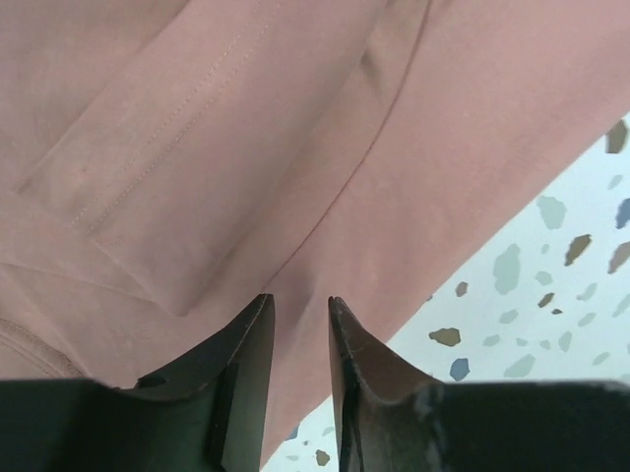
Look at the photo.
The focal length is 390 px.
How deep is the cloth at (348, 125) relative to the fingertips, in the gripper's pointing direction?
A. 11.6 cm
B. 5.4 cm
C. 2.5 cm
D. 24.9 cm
B
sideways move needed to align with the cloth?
1.9 cm to the right
